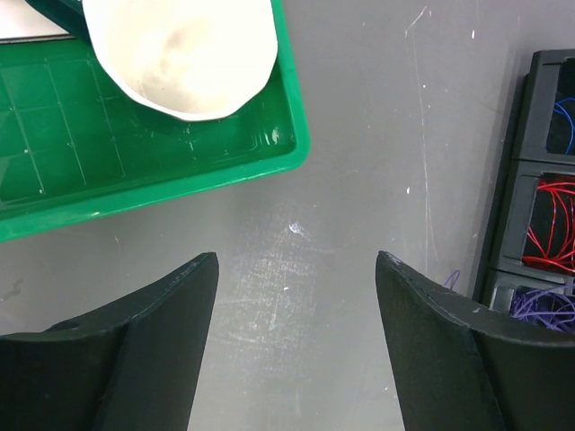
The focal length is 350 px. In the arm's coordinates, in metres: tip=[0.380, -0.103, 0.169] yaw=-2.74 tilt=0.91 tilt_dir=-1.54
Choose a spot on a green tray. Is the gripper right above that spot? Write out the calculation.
Green tray: pixel (86, 154)
Going straight down, the gripper lands at: (218, 233)
Gap right in the image ~ -0.093 m
Gap up in the image ~ 0.058 m
Image right, in the arm's axes = (cos(yaw), sin(yaw)) = (cos(-2.74), sin(-2.74)) = (-0.920, -0.391)
Image up, in the arm's axes = (-sin(yaw), cos(yaw)) = (0.391, -0.920)
Move = gap right * image right + gap up * image up = -0.093 * (-0.920, -0.391) + 0.058 * (0.391, -0.920) = (0.108, -0.017) m
New position = tip + move = (0.380, -0.103) + (0.108, -0.017) = (0.488, -0.120) m
Length of the move = sqrt(0.108**2 + (-0.017)**2) = 0.109 m
Lined up (within 0.02 m)? 0.109 >= 0.02, so no
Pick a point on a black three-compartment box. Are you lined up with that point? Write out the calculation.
Black three-compartment box: pixel (542, 215)
Going straight down, the gripper lands at: (218, 233)
Gap right in the image ~ 0.409 m
Gap up in the image ~ 0.006 m
Image right, in the arm's axes = (cos(yaw), sin(yaw)) = (cos(-2.74), sin(-2.74)) = (-0.920, -0.391)
Image up, in the arm's axes = (-sin(yaw), cos(yaw)) = (0.391, -0.920)
Move = gap right * image right + gap up * image up = 0.409 * (-0.920, -0.391) + 0.006 * (0.391, -0.920) = (-0.374, -0.165) m
New position = tip + move = (0.380, -0.103) + (-0.374, -0.165) = (0.006, -0.268) m
Length of the move = sqrt((-0.374)**2 + (-0.165)**2) = 0.409 m
Lined up (within 0.02 m)? 0.409 >= 0.02, so no
